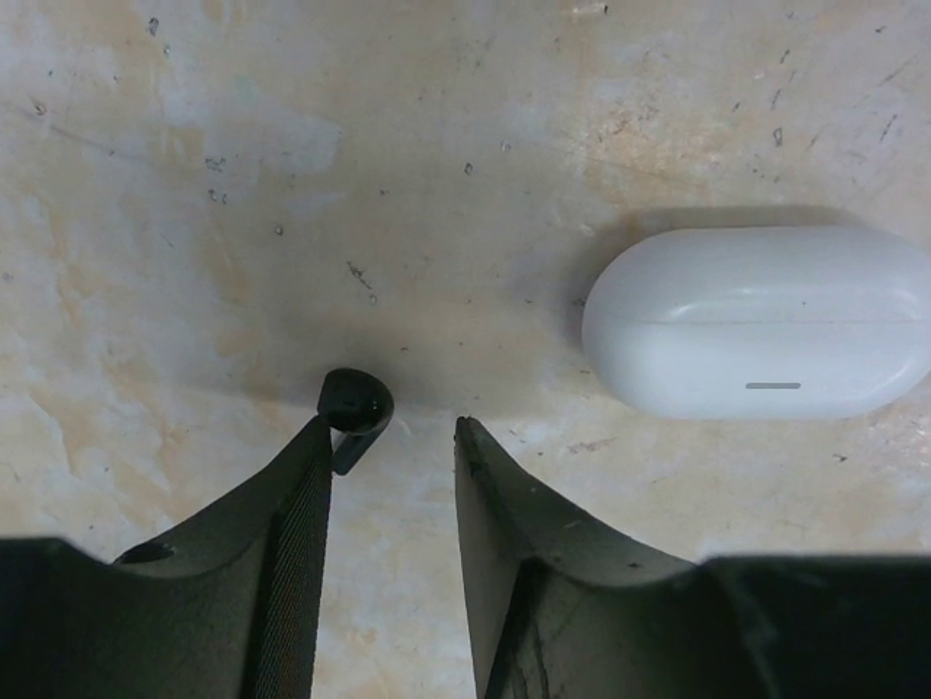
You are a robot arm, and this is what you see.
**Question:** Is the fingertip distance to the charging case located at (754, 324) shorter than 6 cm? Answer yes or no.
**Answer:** No.

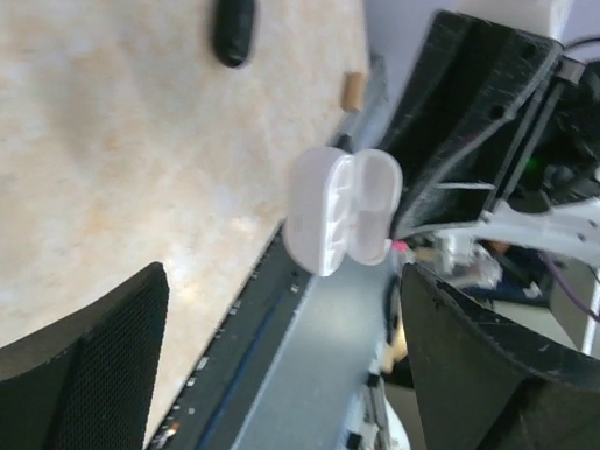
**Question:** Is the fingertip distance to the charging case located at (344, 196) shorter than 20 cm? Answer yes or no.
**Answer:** Yes.

